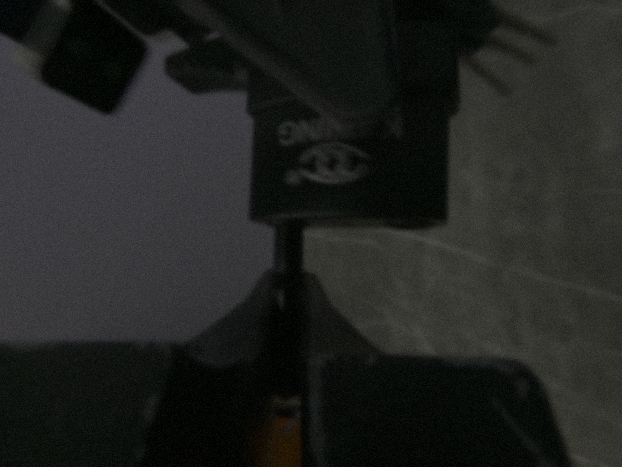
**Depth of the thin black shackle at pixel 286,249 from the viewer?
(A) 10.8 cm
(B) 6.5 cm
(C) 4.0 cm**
(A)

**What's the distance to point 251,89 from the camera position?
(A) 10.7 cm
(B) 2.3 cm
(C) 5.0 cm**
(A)

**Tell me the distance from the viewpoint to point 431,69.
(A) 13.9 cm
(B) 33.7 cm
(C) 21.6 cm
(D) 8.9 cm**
(D)

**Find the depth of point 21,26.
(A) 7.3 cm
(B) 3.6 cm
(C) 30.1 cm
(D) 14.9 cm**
(D)

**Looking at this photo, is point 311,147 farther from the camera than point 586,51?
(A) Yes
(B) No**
(B)

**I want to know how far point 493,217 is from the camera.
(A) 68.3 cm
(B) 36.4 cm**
(B)

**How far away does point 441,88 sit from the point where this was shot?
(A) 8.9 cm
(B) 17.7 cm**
(A)

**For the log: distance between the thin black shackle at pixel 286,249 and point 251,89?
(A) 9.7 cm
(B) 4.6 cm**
(B)

